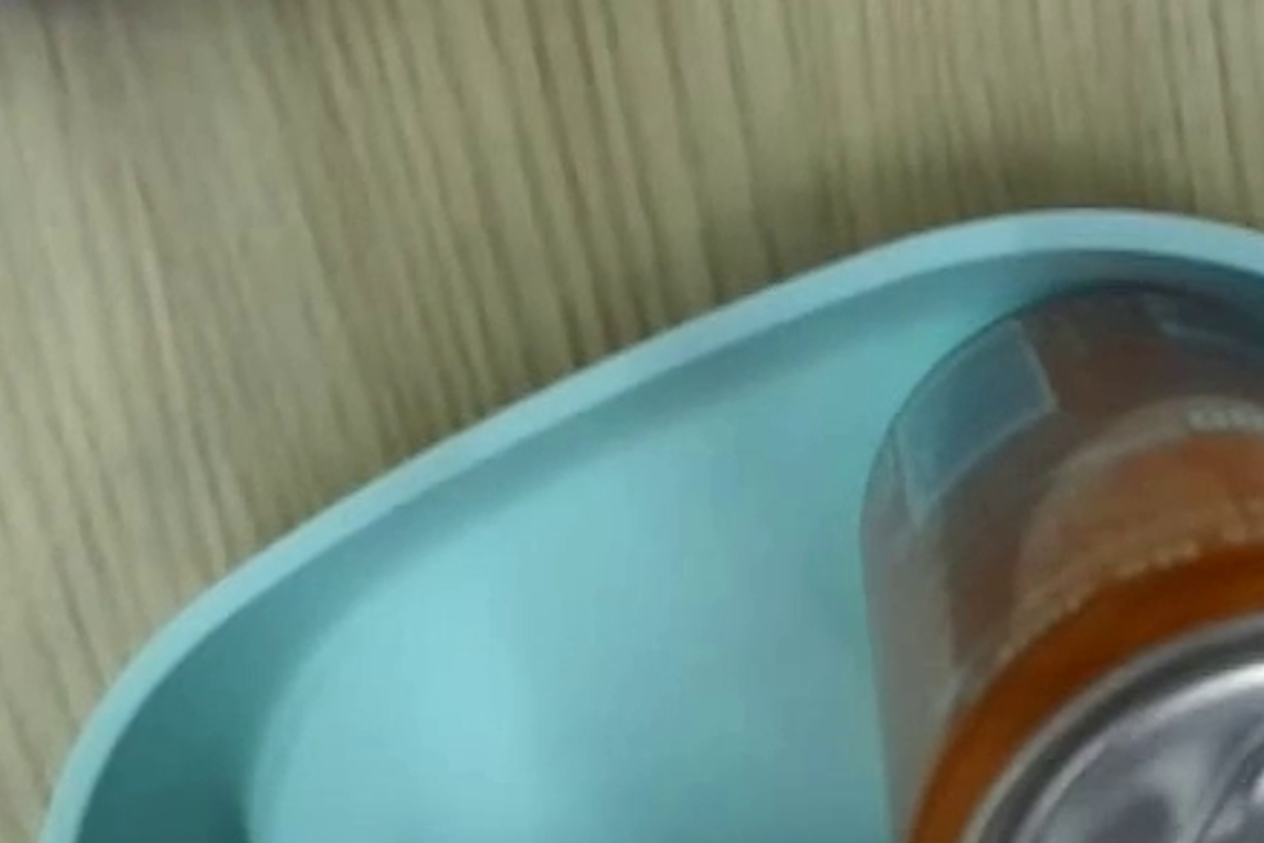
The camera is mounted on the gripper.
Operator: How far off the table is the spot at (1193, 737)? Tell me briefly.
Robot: It's 10.5 centimetres up.
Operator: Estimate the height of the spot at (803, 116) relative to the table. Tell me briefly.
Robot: It's 0.0 centimetres up.
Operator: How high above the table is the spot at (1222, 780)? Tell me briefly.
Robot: Its height is 10.5 centimetres.
